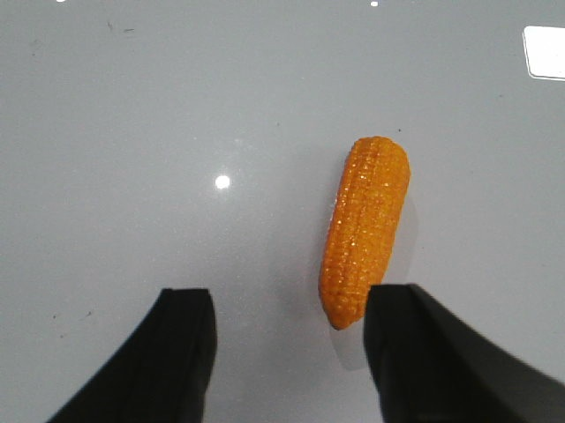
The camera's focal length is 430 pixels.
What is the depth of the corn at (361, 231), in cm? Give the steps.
Real span ≈ 13.2 cm
Opposite edges: (338, 329), (385, 137)
Apparent span = √((385 − 338)² + (329 − 137)²) = 198 px
Depth = focal length × real span / apparent span = 430 × 13.2 / 198 = 28.7 cm
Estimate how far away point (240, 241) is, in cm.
31.4
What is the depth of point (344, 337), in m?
0.279
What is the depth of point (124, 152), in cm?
35.6
